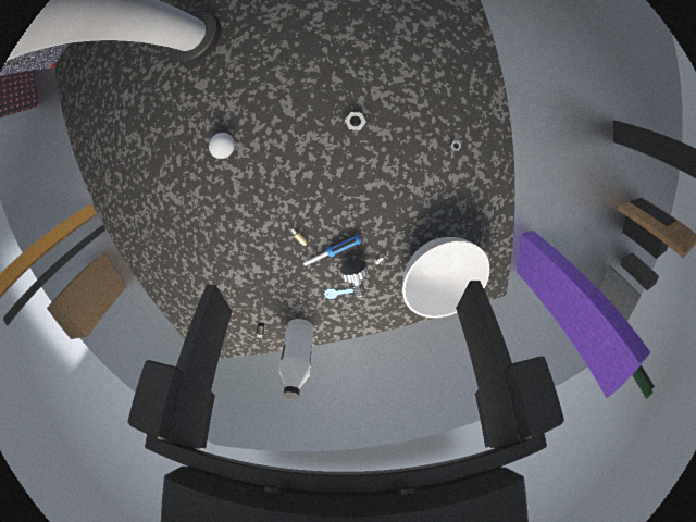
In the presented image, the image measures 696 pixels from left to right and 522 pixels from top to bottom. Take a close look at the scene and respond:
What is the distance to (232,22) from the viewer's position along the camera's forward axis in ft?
0.698

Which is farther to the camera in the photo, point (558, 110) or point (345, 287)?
point (558, 110)

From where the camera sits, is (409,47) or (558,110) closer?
(409,47)

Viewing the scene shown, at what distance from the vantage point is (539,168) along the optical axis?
110.4cm

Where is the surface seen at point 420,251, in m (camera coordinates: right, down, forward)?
(0.114, -0.015, 0.376)

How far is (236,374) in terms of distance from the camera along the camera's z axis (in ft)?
6.885

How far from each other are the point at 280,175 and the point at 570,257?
2259mm

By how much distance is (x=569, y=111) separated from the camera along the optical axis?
880 mm

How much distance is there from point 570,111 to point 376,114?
162.9 centimetres

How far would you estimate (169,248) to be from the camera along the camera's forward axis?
415 millimetres

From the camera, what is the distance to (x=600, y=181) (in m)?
1.101

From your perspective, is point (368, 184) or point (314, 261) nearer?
point (368, 184)

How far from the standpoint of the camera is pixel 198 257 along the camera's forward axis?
0.429 meters

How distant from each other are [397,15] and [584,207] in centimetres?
199.8

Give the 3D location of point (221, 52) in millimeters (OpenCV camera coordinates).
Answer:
(-189, -311, 240)

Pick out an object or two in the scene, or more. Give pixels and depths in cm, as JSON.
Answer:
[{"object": "screwdriver", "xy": [337, 248], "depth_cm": 40.8}, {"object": "bowl", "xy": [443, 275], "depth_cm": 46.4}, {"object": "nut", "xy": [355, 114], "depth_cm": 30.0}, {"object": "plug", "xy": [299, 237], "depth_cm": 40.3}, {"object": "key", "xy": [335, 293], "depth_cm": 48.0}, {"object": "bolt", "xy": [355, 273], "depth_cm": 40.6}]

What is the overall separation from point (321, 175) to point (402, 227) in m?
0.162

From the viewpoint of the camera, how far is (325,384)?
2.171 meters
